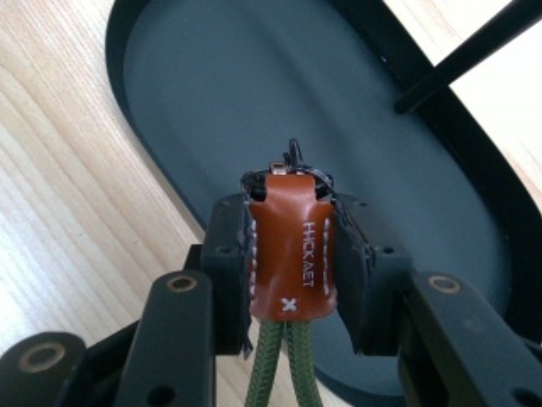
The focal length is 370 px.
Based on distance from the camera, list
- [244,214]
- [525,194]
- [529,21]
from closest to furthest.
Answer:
[244,214]
[529,21]
[525,194]

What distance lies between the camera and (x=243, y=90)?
225 mm

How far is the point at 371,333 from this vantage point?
0.078 meters

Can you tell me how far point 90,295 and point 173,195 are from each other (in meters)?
0.073

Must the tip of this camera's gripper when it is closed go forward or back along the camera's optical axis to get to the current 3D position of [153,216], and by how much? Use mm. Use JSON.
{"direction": "forward", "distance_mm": 99}

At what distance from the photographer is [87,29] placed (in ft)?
0.716

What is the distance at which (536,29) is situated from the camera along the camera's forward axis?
25.2cm

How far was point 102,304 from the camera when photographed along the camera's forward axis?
203 millimetres

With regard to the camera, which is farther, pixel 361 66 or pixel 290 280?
pixel 361 66

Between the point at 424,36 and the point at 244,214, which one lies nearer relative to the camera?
the point at 244,214

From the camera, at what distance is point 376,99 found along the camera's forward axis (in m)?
0.233

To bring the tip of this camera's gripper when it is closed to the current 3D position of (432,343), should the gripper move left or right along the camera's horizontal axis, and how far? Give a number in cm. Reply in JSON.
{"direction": "right", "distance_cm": 2.1}

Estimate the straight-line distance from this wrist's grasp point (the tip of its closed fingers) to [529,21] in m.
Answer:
0.117

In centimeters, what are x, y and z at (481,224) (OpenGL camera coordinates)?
(13.1, -1.3, -23.2)

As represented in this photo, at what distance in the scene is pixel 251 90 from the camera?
0.225 metres

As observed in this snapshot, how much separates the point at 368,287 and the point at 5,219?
212mm

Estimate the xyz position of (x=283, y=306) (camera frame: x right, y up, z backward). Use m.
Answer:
(0.003, -0.026, -0.095)

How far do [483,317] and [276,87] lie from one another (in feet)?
0.627

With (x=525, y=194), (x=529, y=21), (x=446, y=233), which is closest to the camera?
(x=529, y=21)

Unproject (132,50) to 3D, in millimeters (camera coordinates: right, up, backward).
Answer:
(-84, 93, -219)

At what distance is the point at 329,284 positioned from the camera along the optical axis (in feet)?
0.314

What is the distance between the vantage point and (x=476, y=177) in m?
0.228

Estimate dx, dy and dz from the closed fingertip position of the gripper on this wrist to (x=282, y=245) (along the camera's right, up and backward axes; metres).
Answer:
(-0.002, -0.004, 0.018)

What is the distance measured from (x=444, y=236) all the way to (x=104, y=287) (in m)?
0.204

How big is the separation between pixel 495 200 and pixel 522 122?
0.204ft

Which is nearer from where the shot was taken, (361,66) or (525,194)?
(525,194)
